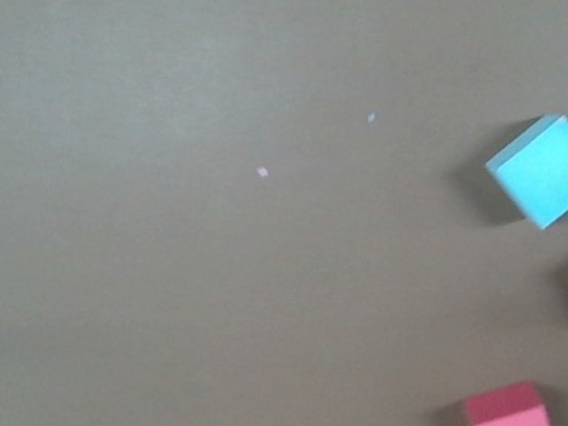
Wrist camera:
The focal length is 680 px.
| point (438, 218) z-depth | 22.0 inches |
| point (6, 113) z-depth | 23.6 inches |
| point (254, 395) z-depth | 23.7 inches |
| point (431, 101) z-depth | 21.6 inches |
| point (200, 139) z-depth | 22.8 inches |
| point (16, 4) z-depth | 23.1 inches |
